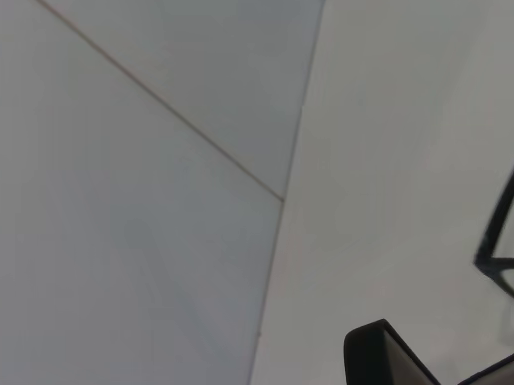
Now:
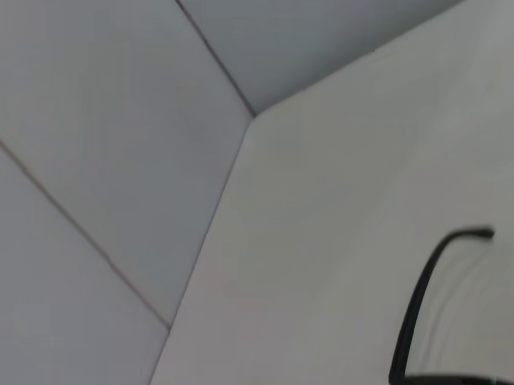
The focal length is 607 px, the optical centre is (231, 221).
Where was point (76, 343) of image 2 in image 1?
[206, 222]
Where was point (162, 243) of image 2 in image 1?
[261, 128]
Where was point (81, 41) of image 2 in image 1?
out of view
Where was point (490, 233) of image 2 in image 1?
out of view
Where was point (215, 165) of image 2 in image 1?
[296, 47]
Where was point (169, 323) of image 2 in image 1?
[281, 196]
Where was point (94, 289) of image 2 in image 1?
[210, 175]
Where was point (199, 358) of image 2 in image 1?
[316, 221]
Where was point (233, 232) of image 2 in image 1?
[326, 107]
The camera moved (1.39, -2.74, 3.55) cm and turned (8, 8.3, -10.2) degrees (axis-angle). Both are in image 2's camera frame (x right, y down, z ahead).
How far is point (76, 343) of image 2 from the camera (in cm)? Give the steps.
Same point in image 1: (206, 222)
Lens distortion: small
Corrected for the turn = (206, 222) rotated by (-8, -8.3, 10.2) degrees = (109, 295)
Shift in y = 295 − 343 = -48 px
Pixels from centre = 295 − 221 = 74 px
Depth = (focal length × move down − pixels from centre × move ahead) ÷ shift = (607 × (-2.74) − 74 × 3.55) ÷ (-48) = (-1663.18 − 262.7) ÷ (-48) = -1925.88 ÷ (-48) = 40.1 cm
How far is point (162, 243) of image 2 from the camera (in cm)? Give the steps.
Same point in image 1: (261, 128)
Lens distortion: small
Corrected for the turn = (261, 128) rotated by (-8, -8.3, 10.2) degrees = (182, 212)
Shift in y = 212 − 243 = -31 px
Pixels from centre = 212 − 221 = -9 px
Depth = (focal length × move down − pixels from centre × move ahead) ÷ shift = (607 × (-2.74) − (-9) × 3.55) ÷ (-31) = (-1663.18 − (-31.95)) ÷ (-31) = -1631.23 ÷ (-31) = 52.6 cm
